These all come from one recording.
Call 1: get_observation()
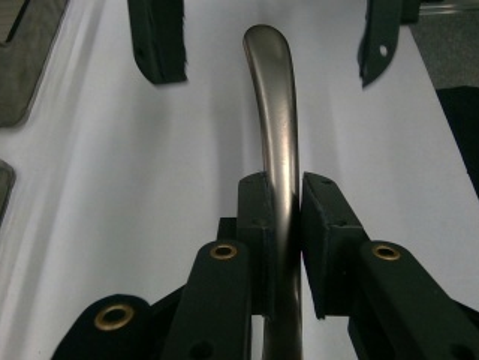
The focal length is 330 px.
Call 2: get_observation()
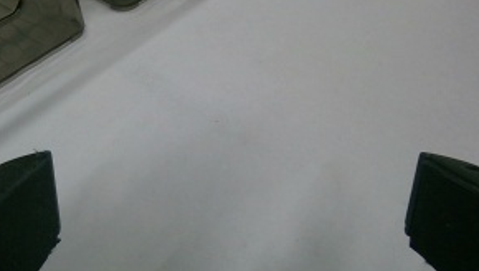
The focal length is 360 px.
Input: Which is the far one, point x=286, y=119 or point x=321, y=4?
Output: Point x=321, y=4.
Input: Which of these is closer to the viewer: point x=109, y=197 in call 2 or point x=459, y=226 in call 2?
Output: Point x=459, y=226 in call 2.
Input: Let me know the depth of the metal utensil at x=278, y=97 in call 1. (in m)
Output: 0.104 m.
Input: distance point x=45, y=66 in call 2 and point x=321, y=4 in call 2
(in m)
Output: 0.181 m.
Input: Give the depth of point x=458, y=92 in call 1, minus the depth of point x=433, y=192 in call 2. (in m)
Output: 0.190 m.
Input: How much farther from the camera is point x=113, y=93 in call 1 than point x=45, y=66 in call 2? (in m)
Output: 0.037 m.
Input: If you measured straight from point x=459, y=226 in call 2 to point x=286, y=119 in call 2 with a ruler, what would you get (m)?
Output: 0.109 m.
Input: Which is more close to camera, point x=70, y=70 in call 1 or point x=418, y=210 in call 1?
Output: Point x=418, y=210 in call 1.
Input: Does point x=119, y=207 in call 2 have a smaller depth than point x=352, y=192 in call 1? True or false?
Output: True.
